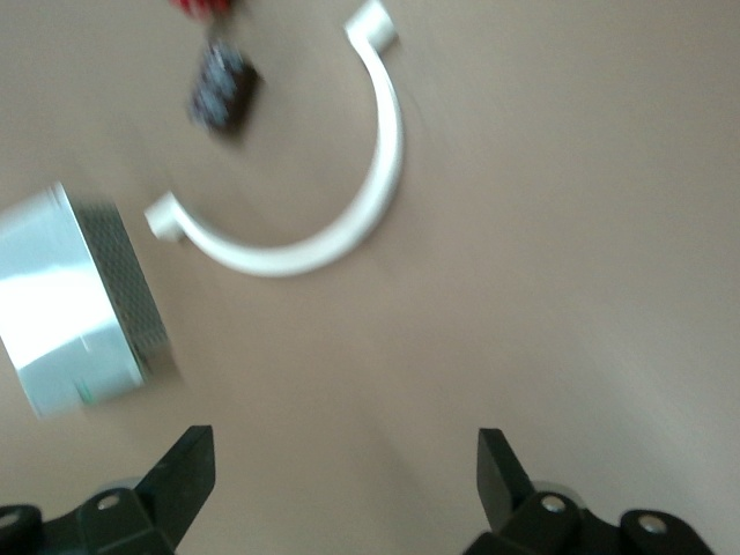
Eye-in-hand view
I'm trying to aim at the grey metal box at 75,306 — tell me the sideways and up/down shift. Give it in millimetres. 188 mm left; 34 mm up
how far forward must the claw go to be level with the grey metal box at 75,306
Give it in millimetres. roughly 134 mm
